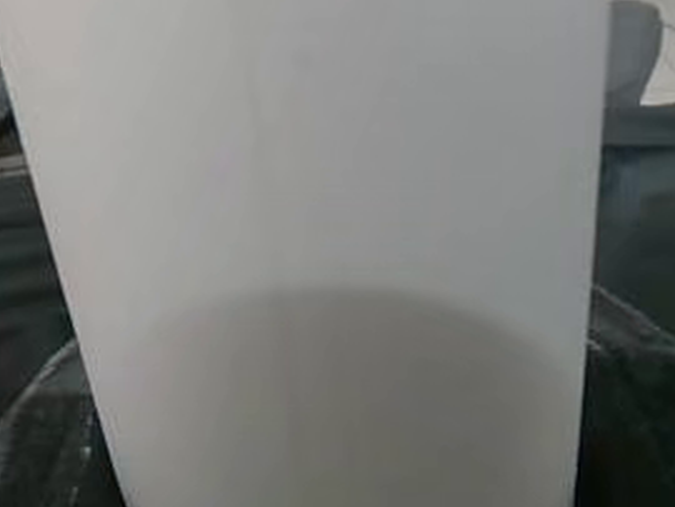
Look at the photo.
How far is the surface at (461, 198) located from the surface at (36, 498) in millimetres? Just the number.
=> 33
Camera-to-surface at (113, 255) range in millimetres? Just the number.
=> 57
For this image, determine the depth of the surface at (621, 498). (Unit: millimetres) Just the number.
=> 64
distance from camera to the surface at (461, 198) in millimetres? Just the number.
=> 55
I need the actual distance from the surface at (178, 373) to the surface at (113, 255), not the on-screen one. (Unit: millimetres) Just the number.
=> 8
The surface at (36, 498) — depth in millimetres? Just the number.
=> 63
